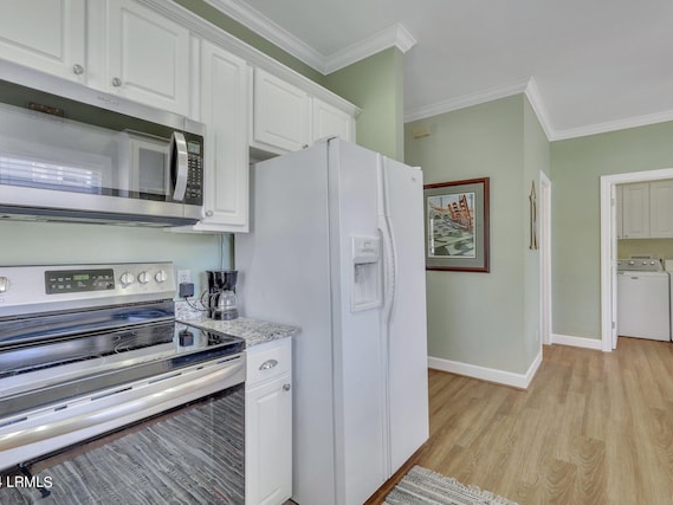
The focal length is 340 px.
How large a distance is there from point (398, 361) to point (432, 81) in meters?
2.45

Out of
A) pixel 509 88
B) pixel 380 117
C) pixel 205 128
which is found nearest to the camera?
pixel 205 128

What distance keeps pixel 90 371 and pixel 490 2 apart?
273 cm

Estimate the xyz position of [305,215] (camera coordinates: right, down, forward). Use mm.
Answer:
(-149, -178, 1637)

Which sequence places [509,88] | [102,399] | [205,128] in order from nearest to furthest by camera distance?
[102,399] → [205,128] → [509,88]

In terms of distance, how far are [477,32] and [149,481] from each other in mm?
3044

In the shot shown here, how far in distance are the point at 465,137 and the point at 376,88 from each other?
131 cm

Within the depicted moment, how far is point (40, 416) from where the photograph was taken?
2.98 ft

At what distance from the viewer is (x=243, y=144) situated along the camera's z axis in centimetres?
179

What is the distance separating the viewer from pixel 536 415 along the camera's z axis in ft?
8.48

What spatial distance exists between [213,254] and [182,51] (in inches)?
41.3

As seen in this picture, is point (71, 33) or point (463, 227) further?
point (463, 227)

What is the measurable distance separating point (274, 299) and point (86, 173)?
968mm

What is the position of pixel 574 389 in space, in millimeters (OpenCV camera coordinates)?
(2150, 1241, 3055)

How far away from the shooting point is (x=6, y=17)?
1.12 m

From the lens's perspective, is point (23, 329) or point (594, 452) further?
point (594, 452)

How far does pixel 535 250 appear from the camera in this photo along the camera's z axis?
11.4 feet

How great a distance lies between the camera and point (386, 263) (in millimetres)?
1768

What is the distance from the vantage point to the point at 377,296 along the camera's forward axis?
175cm

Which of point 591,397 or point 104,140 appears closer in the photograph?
point 104,140

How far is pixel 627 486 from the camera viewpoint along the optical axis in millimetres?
1822

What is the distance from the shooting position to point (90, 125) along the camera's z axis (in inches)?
49.4

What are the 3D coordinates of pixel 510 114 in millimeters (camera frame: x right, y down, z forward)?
(1587, -1263, 3083)
